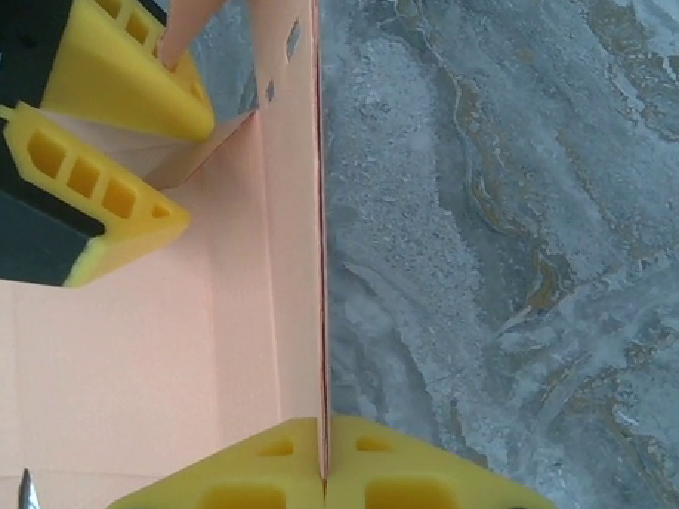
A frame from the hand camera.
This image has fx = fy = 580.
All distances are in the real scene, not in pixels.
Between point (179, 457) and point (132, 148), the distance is 131 mm.
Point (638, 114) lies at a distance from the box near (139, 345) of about 269 mm.
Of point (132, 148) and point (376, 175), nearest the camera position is point (132, 148).
